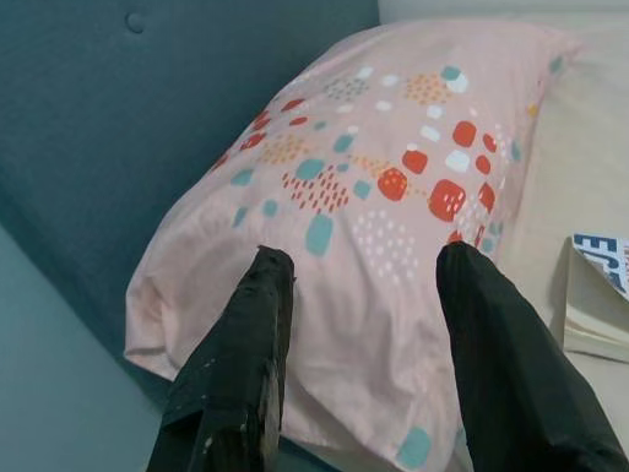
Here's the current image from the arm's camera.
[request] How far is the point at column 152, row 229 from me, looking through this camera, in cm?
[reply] 62.8 cm
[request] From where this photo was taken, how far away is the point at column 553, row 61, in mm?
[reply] 697 mm
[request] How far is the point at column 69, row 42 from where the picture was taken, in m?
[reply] 0.481 m
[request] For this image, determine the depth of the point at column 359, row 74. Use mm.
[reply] 593 mm
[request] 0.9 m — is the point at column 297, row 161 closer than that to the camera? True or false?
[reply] True
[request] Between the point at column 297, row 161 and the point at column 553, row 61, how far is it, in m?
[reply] 0.443 m
